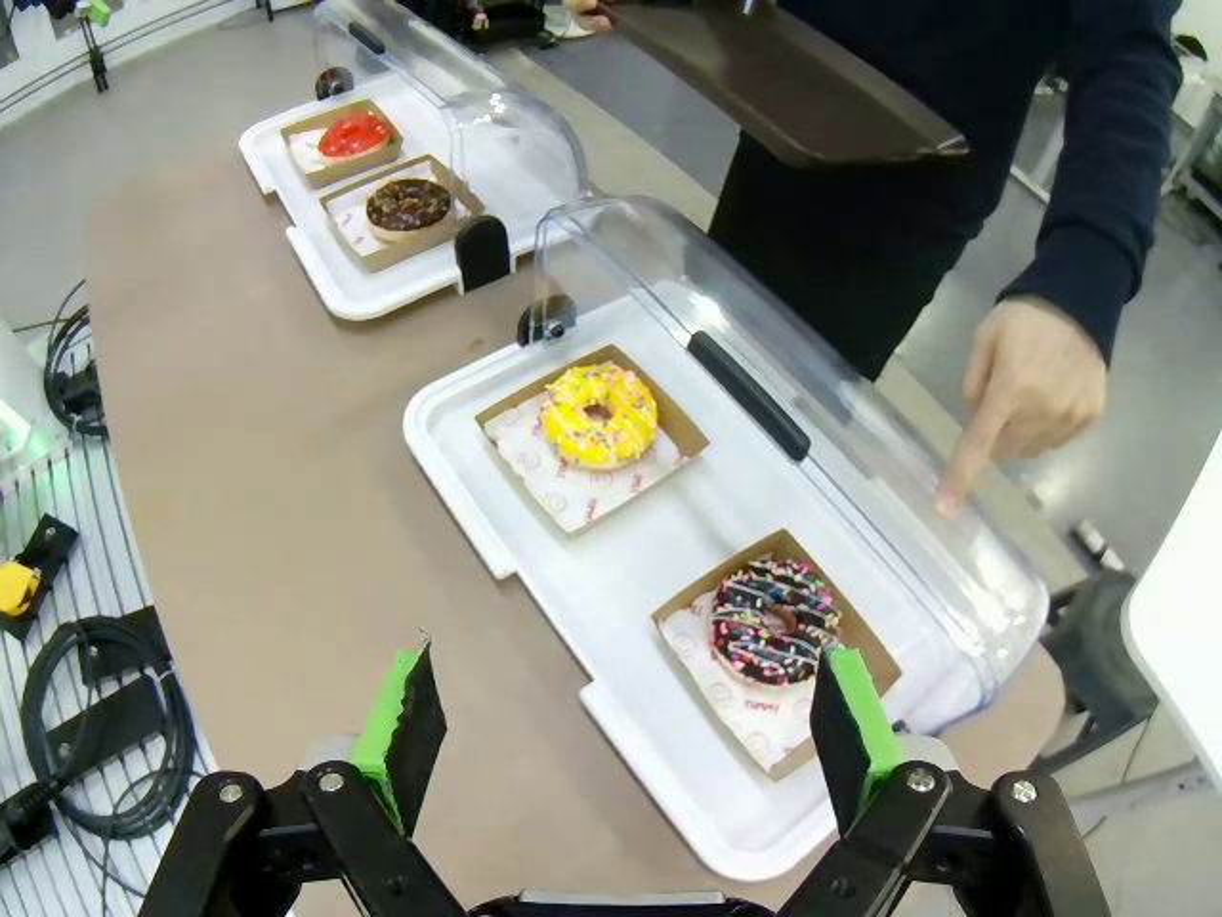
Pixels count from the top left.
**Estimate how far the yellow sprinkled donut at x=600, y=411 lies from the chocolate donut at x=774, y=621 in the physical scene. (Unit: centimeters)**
22

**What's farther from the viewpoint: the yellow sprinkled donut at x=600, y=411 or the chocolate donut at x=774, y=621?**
yellow sprinkled donut

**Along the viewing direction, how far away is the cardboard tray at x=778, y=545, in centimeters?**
52

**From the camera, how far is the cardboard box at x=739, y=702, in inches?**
19

